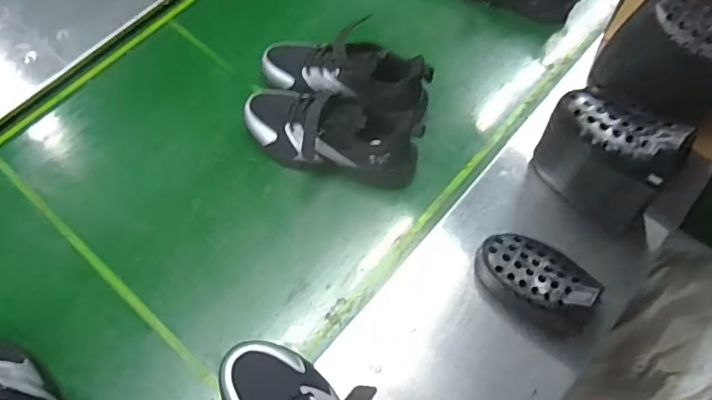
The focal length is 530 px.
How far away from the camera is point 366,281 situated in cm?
67.2

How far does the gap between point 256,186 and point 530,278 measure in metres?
0.377

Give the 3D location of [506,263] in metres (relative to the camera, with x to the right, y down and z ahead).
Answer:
(0.170, 0.071, 0.598)

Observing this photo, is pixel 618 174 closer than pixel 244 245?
Yes

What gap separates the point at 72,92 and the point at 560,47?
753 millimetres

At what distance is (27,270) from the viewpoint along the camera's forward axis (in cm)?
67.7

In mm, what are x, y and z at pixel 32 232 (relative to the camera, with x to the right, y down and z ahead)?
(-427, 43, 700)

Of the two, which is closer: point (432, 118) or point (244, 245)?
point (244, 245)

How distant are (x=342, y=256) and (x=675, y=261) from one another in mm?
711

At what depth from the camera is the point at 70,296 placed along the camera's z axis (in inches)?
25.92

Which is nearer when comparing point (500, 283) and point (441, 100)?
point (500, 283)

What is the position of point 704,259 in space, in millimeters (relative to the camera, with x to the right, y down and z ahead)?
(702, 120, 1068)

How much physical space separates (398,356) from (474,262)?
14.6 cm

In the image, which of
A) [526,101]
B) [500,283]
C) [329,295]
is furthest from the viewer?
[526,101]

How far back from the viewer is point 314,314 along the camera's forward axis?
2.139 feet

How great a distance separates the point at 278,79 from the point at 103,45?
10.70 inches

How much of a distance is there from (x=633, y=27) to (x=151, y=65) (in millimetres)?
677

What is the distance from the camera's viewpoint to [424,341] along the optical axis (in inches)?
24.57

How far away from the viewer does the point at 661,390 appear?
3.368 ft

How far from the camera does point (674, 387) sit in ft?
3.389

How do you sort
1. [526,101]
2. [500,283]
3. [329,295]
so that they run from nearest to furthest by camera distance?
[500,283], [329,295], [526,101]

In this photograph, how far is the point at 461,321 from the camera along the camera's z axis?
0.624 meters

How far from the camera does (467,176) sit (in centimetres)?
72.6
